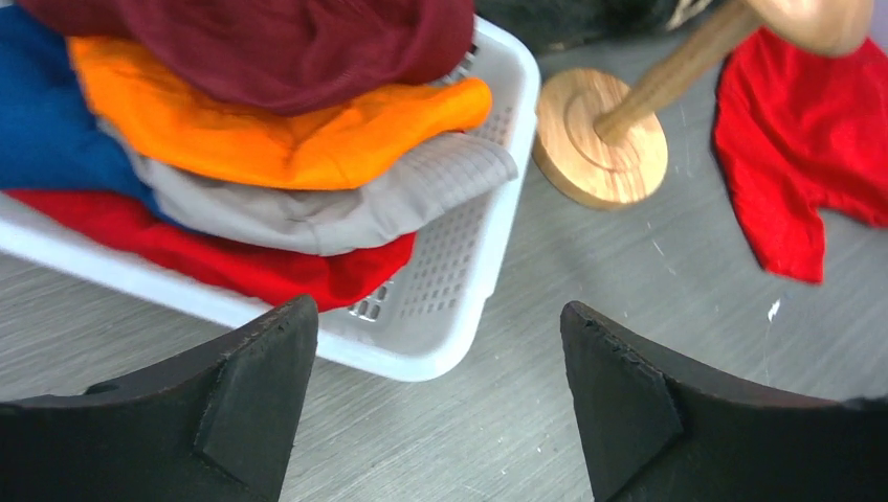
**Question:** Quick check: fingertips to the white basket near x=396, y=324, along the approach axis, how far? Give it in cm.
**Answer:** approximately 9.3 centimeters

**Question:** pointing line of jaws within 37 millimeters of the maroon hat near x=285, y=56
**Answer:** no

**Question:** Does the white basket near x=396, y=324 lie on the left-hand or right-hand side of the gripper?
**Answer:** left

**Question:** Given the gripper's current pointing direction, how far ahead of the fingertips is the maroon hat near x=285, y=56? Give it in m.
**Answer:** approximately 0.167 meters

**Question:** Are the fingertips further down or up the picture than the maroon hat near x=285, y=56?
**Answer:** down

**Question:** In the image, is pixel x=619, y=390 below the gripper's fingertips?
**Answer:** yes

